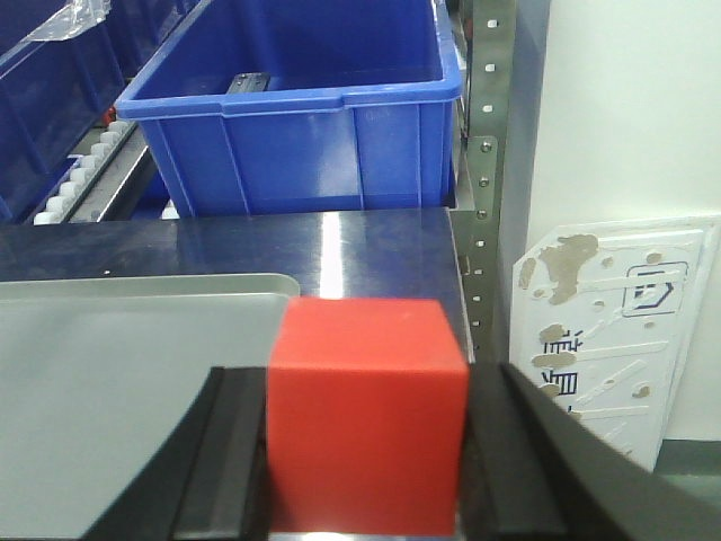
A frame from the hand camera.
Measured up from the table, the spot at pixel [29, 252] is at 0.0 centimetres.
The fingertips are 20.9 centimetres off the table.
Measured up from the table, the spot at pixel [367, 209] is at 0.0 centimetres.
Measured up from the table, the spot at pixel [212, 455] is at 23.2 centimetres.
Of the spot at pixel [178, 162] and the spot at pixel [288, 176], the spot at pixel [288, 176] is lower.
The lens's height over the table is 30.0 centimetres.
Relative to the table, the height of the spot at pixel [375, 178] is 3.2 centimetres.
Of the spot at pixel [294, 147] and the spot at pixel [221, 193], the spot at pixel [221, 193] is lower.
